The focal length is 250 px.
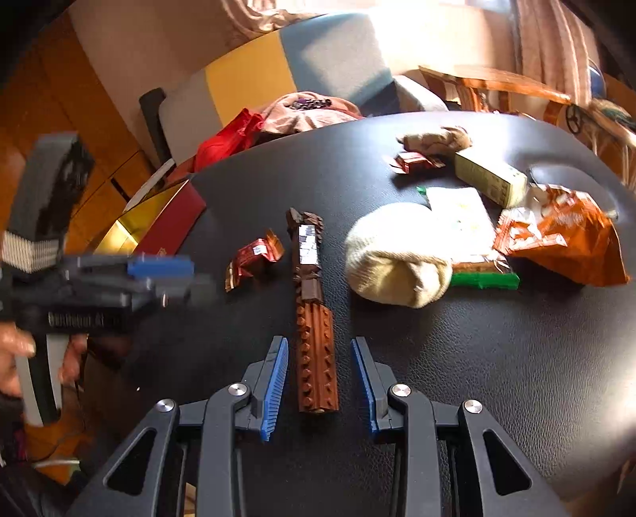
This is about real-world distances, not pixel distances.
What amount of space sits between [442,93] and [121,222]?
4.522ft

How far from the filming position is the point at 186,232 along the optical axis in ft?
1.015

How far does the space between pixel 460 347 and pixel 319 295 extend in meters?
0.094

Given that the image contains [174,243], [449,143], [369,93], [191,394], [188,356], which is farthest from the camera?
[369,93]

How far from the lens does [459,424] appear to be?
6.0 cm

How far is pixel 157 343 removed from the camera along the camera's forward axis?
203 mm

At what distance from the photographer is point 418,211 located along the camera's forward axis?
0.142 m

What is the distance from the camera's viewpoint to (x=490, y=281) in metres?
0.132

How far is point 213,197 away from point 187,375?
0.301 meters

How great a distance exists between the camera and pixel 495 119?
290 mm

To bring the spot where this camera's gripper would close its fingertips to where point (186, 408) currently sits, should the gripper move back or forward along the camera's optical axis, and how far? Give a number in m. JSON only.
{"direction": "back", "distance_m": 0.062}

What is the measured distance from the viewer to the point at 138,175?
125.4 cm

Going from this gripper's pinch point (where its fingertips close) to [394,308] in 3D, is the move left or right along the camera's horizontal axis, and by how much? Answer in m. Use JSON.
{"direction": "right", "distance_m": 0.050}

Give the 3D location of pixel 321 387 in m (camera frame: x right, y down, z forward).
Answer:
(0.002, 0.057, 0.118)

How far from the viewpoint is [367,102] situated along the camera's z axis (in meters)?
0.750

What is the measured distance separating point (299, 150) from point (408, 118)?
0.209m

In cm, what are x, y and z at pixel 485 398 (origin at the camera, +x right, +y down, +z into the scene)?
(9.4, 6.7, 10.0)

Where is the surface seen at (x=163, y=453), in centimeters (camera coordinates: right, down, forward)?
(-4.1, 4.7, 4.3)

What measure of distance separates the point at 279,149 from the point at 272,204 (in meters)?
0.199

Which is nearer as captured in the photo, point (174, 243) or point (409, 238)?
point (409, 238)

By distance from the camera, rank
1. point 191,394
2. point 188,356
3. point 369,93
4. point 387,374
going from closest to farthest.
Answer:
1. point 387,374
2. point 191,394
3. point 188,356
4. point 369,93

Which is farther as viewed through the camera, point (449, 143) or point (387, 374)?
point (449, 143)

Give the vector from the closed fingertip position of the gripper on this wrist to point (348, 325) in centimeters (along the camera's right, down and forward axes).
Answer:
(1.9, -0.6, 3.0)

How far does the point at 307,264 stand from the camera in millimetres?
166

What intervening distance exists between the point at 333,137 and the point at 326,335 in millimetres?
363

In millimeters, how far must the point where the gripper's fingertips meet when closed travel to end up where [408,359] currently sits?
54

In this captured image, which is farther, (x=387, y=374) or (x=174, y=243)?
(x=174, y=243)
